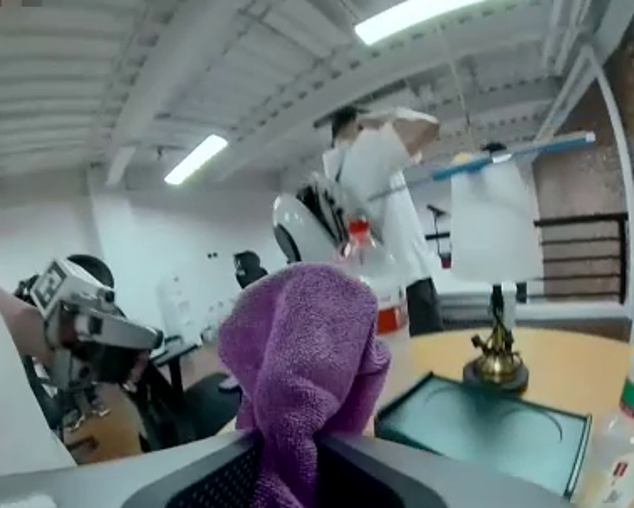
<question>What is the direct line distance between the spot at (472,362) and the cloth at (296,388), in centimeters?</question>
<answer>43.5 centimetres</answer>
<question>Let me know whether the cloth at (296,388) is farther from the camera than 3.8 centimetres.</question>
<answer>Yes</answer>
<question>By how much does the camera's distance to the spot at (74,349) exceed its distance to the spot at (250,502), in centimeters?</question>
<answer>12.8 centimetres</answer>
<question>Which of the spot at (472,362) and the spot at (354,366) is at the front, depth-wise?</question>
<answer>The spot at (354,366)</answer>
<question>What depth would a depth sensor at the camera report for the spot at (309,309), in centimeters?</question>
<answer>10.0 centimetres</answer>
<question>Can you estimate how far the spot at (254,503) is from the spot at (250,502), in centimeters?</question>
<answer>0.2 centimetres</answer>
